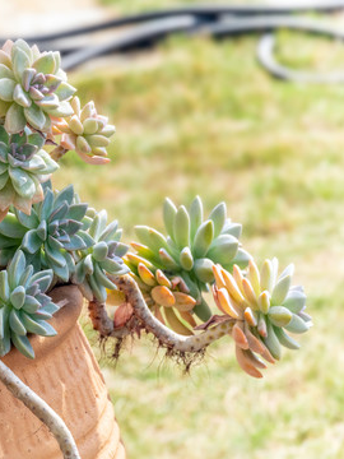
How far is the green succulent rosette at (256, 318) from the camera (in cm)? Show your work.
Edges: (217, 264), (261, 377)
Physical span ≈ 8.0 cm
Span in the image = sqrt((261 - 217)^2 + (377 - 264)^2) = 121 px
Focal length ≈ 1860 px
Depth = focal length * physical span / span in the image = 1860 * 8.0 / 121 = 123.0 cm
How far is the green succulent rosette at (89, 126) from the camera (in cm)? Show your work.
Edges: (90, 100), (90, 164)
Physical span ≈ 4.2 cm
Span in the image = 164 - 100 = 64 px
Depth = focal length * physical span / span in the image = 1860 * 4.2 / 64 = 122.1 cm
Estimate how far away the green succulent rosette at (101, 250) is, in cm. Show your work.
Edges: (106, 211), (87, 297)
Physical span ≈ 5.9 cm
Span in the image = sqrt((106 - 87)^2 + (297 - 211)^2) = 88 px
Depth = focal length * physical span / span in the image = 1860 * 5.9 / 88 = 124.7 cm
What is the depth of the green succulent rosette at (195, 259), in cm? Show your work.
Edges: (223, 202), (153, 302)
Physical span ≈ 8.5 cm
Span in the image = sqrt((223 - 153)^2 + (302 - 202)^2) = 122 px
Depth = focal length * physical span / span in the image = 1860 * 8.5 / 122 = 129.6 cm
